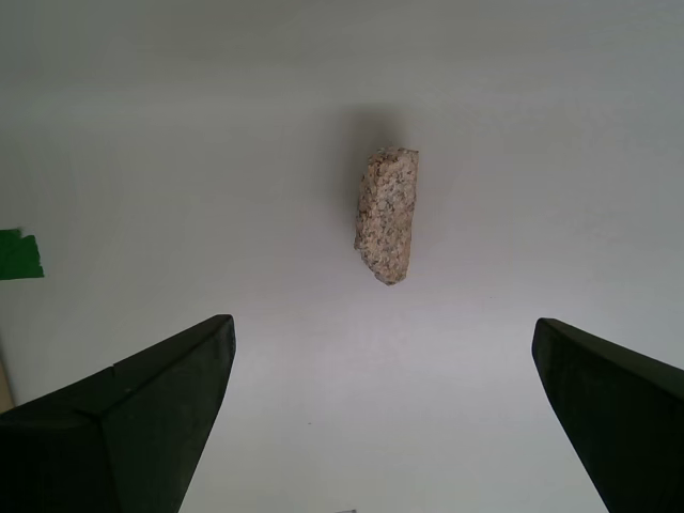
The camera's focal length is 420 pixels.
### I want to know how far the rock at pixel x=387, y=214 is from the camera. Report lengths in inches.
It's roughly 7.2 inches from the lens.

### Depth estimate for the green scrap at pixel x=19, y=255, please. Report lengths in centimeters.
I'd say 20.9 centimeters.

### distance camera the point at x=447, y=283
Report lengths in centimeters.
I'd say 23.2 centimeters.

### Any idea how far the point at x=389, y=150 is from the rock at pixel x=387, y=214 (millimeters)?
About 27 millimeters.

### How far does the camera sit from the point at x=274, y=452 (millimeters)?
The camera is 257 millimeters from the point at x=274, y=452.

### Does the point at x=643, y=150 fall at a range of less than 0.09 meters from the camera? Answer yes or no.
no

